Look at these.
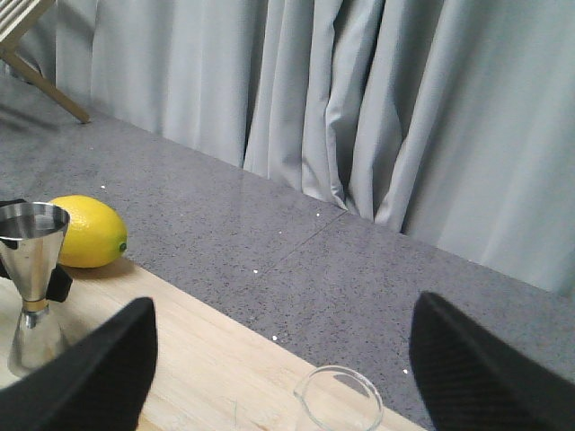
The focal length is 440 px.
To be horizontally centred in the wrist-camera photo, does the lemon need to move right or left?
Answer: right
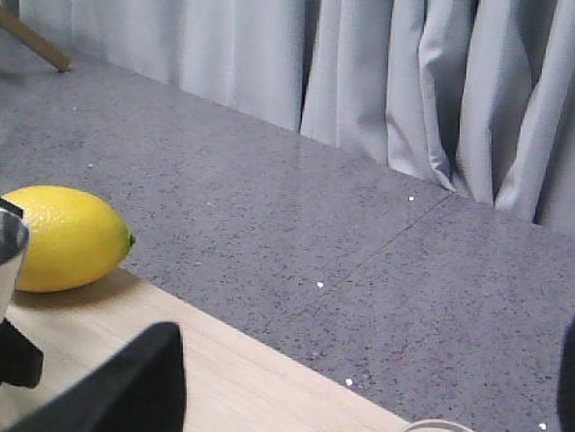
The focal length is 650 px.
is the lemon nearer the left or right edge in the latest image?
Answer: left
